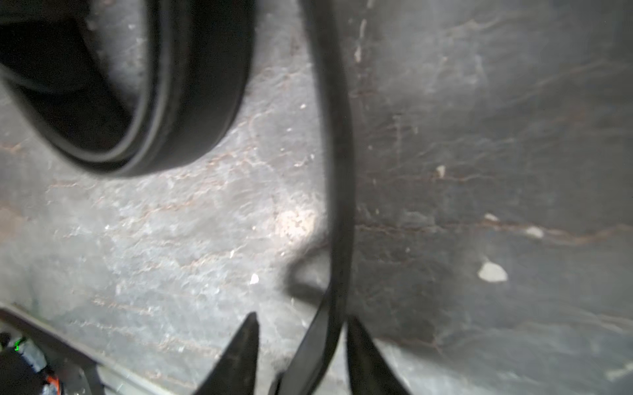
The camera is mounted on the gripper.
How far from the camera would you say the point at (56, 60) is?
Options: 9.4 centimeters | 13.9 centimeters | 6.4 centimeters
9.4 centimeters
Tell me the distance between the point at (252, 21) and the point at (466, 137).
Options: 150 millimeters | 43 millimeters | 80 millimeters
80 millimeters
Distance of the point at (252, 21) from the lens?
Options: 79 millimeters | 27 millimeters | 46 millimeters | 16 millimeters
79 millimeters
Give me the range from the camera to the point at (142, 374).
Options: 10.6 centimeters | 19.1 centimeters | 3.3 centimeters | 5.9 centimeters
19.1 centimeters
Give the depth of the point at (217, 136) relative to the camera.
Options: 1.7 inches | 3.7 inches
3.7 inches
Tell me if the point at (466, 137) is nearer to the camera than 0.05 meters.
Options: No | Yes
No
